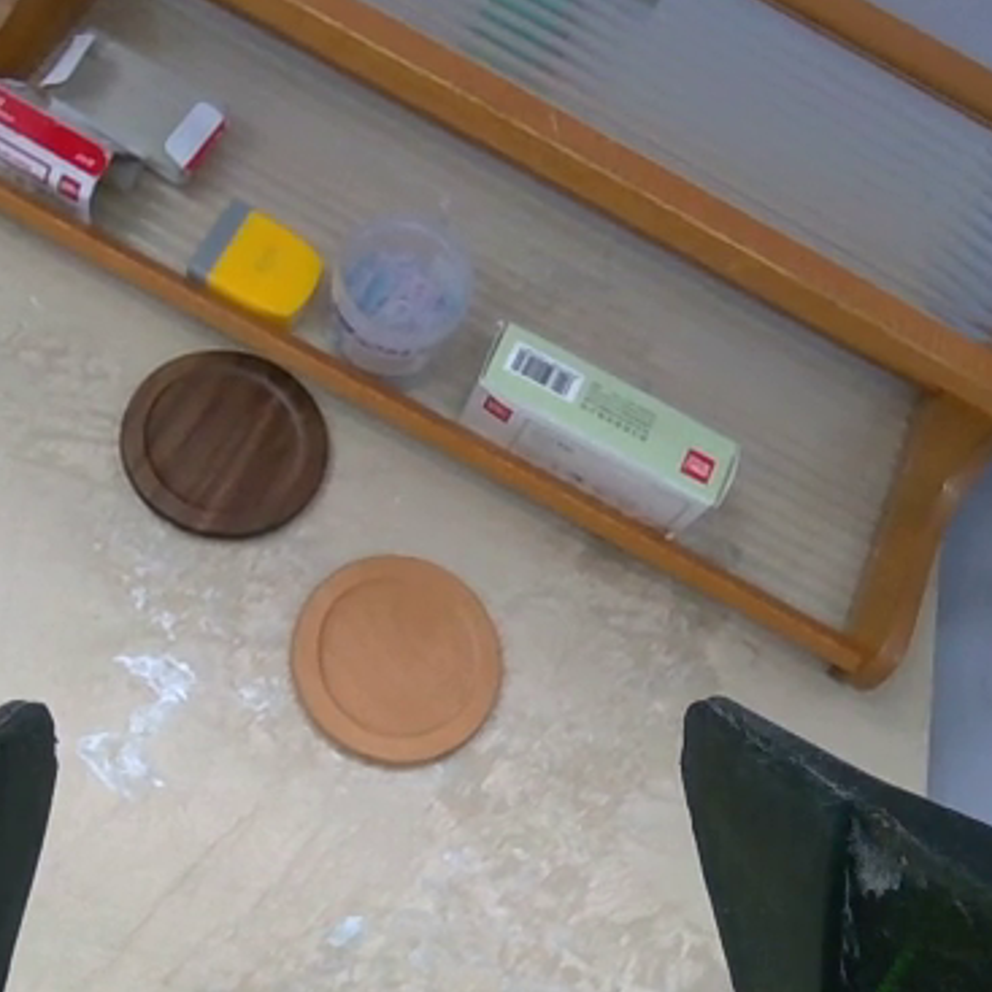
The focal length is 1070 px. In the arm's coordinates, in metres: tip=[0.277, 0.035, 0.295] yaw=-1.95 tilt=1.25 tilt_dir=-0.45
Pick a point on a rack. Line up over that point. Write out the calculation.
Rack: at (636, 212)
Spot straight below the gripper: (239, 891)
Offset right in the image ≈ 0.119 m
Offset up in the image ≈ 0.217 m
Image right, in the arm's axes = (cos(yaw), sin(yaw)) = (cos(-1.95), sin(-1.95)) = (-0.370, -0.929)
Image up, in the arm's axes = (-sin(yaw), cos(yaw)) = (0.929, -0.370)
Move = offset right × image right + offset up × image up = 0.119 × (-0.370, -0.929) + 0.217 × (0.929, -0.370) = (0.158, -0.191) m
Goal = tip + move = (0.277, 0.035) + (0.158, -0.191) = (0.435, -0.156) m
Length of the move = √(0.158² + (-0.191)²) = 0.248 m
Lined up already (within 0.02 m)? 0.248 ≥ 0.02, so no
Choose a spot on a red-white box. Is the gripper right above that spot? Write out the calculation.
Red-white box: at (6, 133)
Spot straight below the gripper: (239, 891)
Offset right in the image ≈ -0.115 m
Offset up in the image ≈ 0.310 m
Image right, in the arm's axes = (cos(yaw), sin(yaw)) = (cos(-1.95), sin(-1.95)) = (-0.370, -0.929)
Image up, in the arm's axes = (-sin(yaw), cos(yaw)) = (0.929, -0.370)
Move = offset right × image right + offset up × image up = -0.115 × (-0.370, -0.929) + 0.310 × (0.929, -0.370) = (0.331, -0.008) m
Goal = tip + move = (0.277, 0.035) + (0.331, -0.008) = (0.608, 0.027) m
Length of the move = √(0.331² + (-0.008)²) = 0.331 m
Lined up (within 0.02 m)? 0.331 ≥ 0.02, so no
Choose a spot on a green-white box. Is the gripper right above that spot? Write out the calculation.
Green-white box: at (547, 404)
Spot straight below the gripper: (239, 891)
Offset right in the image ≈ 0.116 m
Offset up in the image ≈ 0.193 m
Image right, in the arm's axes = (cos(yaw), sin(yaw)) = (cos(-1.95), sin(-1.95)) = (-0.370, -0.929)
Image up, in the arm's axes = (-sin(yaw), cos(yaw)) = (0.929, -0.370)
Move = offset right × image right + offset up × image up = 0.116 × (-0.370, -0.929) + 0.193 × (0.929, -0.370) = (0.136, -0.179) m
Goal = tip + move = (0.277, 0.035) + (0.136, -0.179) = (0.413, -0.144) m
Length of the move = √(0.136² + (-0.179)²) = 0.225 m
Lined up (within 0.02 m)? 0.225 ≥ 0.02, so no
